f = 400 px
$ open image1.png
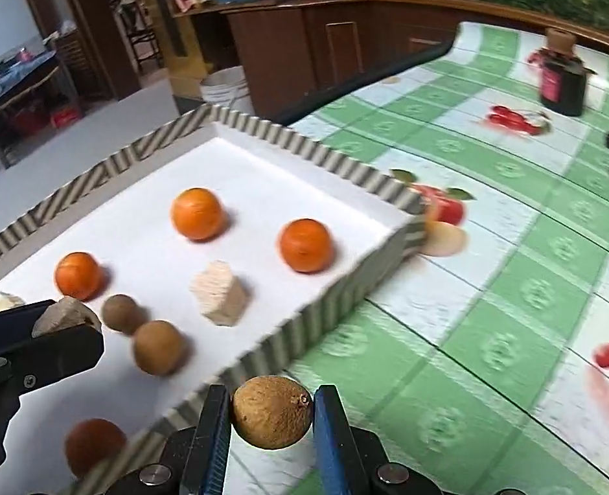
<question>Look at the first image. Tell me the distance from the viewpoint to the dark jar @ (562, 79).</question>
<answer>34 cm.</answer>
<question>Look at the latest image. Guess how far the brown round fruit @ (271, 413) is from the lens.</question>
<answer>11 cm.</answer>
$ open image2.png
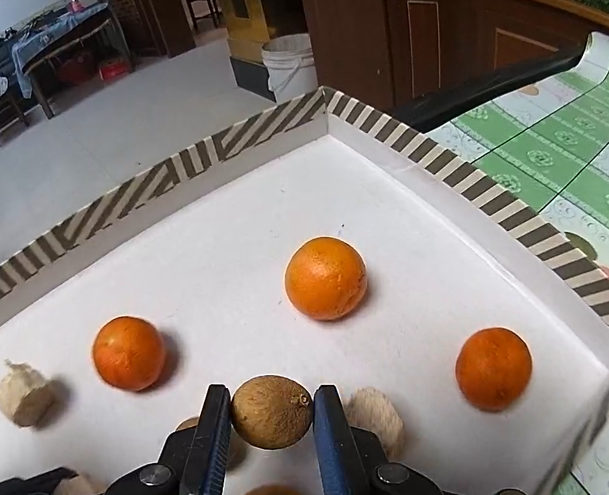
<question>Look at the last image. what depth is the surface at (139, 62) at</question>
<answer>330 cm.</answer>
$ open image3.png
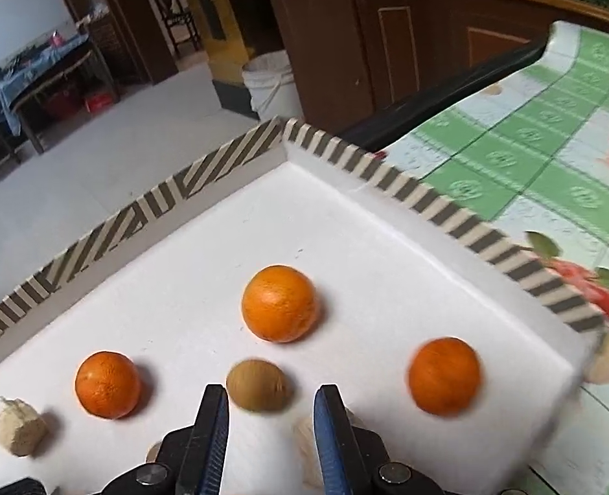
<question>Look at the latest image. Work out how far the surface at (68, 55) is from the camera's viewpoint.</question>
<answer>279 cm.</answer>
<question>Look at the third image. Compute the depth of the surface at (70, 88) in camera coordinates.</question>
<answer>316 cm.</answer>
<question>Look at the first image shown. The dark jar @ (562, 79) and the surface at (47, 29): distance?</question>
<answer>500 cm.</answer>
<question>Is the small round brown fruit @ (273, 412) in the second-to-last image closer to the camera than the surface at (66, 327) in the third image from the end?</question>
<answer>Yes.</answer>
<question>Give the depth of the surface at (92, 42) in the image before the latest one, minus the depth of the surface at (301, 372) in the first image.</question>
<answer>285 cm.</answer>
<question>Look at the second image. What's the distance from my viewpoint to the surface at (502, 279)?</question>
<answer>18 cm.</answer>
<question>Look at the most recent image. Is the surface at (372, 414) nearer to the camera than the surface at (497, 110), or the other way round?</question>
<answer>The surface at (372, 414).</answer>
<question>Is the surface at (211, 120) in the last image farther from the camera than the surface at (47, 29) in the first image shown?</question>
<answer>No.</answer>
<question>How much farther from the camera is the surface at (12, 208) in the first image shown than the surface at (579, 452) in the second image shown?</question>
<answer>204 cm.</answer>
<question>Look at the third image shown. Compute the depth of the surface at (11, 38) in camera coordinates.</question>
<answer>315 cm.</answer>
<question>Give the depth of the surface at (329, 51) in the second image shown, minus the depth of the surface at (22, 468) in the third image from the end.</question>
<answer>131 cm.</answer>
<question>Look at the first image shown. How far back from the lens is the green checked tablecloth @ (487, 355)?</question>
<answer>18 cm.</answer>
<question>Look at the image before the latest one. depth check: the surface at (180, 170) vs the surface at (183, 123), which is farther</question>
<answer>The surface at (183, 123).</answer>
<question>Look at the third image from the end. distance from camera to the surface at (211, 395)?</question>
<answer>11 cm.</answer>
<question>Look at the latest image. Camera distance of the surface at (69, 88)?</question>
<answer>315 cm.</answer>
